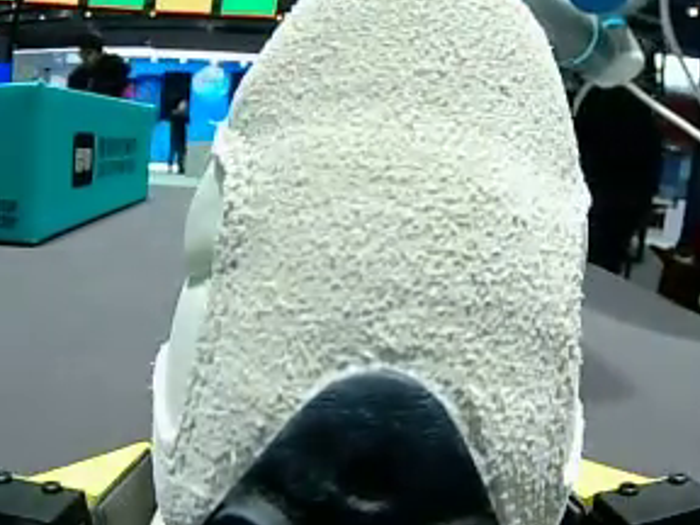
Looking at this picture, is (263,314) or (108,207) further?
(108,207)

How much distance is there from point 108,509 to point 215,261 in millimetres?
51

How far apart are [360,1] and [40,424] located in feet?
0.551

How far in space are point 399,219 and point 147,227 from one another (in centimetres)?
51.3

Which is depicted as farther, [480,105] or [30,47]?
[30,47]

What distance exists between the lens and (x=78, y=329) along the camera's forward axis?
239 mm

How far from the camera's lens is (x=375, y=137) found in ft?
0.215

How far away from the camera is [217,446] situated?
0.061m

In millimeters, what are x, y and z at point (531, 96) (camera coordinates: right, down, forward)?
(27, -25, 70)

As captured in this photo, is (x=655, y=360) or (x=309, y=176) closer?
(x=309, y=176)

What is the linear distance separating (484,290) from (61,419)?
163 mm

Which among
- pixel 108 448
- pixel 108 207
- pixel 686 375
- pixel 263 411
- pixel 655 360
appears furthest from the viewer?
pixel 108 207

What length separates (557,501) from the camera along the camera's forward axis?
0.207ft

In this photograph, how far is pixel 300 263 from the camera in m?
0.064

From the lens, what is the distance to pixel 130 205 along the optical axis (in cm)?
65.4

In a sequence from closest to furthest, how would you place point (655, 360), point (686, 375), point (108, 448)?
point (108, 448), point (686, 375), point (655, 360)

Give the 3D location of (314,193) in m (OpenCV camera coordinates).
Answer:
(-0.004, -0.009, 0.065)

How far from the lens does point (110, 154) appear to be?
550mm

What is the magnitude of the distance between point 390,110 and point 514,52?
0.023 metres

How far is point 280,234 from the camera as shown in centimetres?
6.5

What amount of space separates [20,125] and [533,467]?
449 millimetres

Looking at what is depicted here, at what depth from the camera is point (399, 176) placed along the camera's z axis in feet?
0.210

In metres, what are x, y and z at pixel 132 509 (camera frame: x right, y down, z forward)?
(-0.043, 0.048, 0.085)
